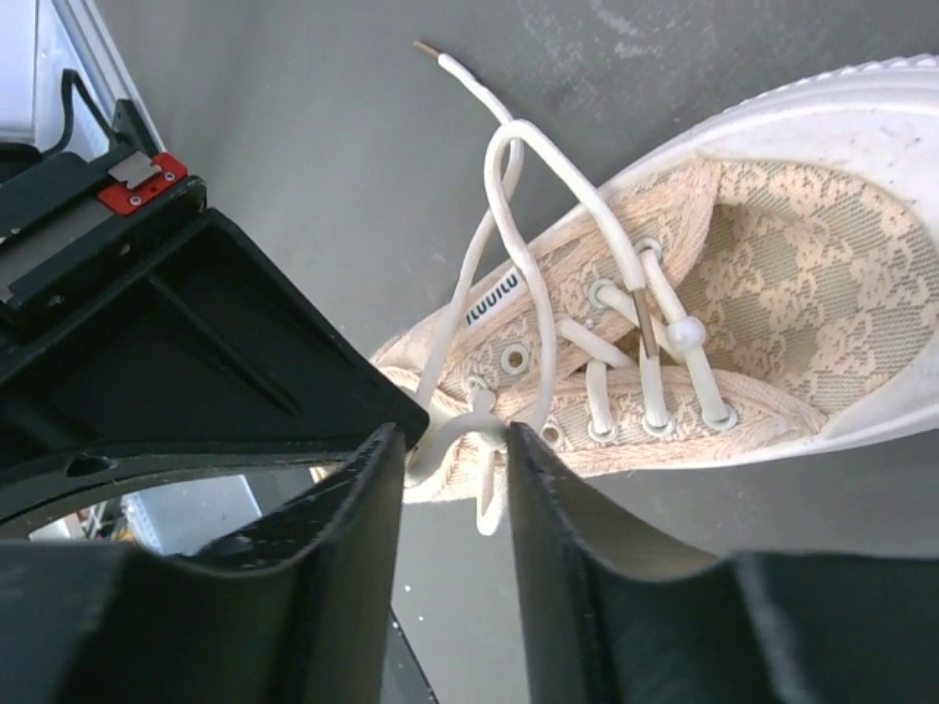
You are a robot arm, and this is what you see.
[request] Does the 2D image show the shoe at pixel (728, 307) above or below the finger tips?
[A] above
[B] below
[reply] [A] above
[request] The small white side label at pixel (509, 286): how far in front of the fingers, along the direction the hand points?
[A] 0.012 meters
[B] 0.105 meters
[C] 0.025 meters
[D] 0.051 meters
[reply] [D] 0.051 meters
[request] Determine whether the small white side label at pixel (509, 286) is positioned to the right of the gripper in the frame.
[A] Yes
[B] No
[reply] [A] Yes
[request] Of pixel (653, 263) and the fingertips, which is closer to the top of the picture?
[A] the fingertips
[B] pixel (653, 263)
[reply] [B] pixel (653, 263)
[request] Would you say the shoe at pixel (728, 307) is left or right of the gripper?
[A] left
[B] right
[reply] [B] right
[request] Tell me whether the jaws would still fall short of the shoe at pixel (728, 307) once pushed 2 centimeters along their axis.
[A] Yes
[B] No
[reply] [A] Yes
